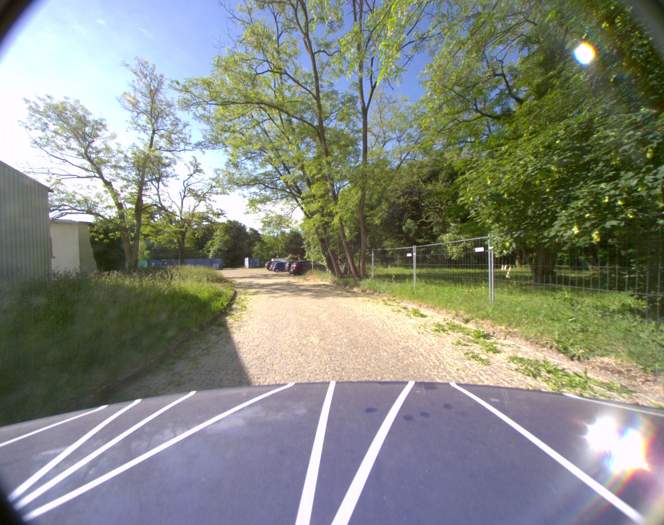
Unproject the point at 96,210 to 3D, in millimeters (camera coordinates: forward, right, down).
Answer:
(14371, -14599, -3331)

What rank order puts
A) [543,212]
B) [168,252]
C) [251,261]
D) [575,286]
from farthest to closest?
1. [168,252]
2. [251,261]
3. [575,286]
4. [543,212]

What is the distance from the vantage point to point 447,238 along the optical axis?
88.4 ft

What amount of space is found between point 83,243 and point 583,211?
2532 centimetres

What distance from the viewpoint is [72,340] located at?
3.23 metres

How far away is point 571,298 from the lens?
24.3ft

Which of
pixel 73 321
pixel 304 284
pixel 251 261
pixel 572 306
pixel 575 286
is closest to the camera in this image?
pixel 73 321

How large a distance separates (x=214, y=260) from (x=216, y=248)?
1430 centimetres

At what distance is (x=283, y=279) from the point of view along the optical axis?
71.1 ft

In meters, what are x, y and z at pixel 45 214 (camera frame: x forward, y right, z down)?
(8.57, -10.58, -1.85)

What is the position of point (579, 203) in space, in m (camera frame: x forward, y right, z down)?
(3.35, 3.53, -0.88)

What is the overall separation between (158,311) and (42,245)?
26.1 feet

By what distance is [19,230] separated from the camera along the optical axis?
294 inches

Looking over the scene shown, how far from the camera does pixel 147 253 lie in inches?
2053

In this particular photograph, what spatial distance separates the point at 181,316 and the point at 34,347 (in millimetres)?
2899

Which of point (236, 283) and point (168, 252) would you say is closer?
point (236, 283)

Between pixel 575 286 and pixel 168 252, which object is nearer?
pixel 575 286

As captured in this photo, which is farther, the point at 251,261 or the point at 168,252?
the point at 168,252

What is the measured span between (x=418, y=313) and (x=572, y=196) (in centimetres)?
447

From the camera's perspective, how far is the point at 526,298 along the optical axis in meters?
7.27

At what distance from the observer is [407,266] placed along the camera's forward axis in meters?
28.5

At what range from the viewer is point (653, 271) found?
419cm

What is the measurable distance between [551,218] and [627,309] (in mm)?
4803
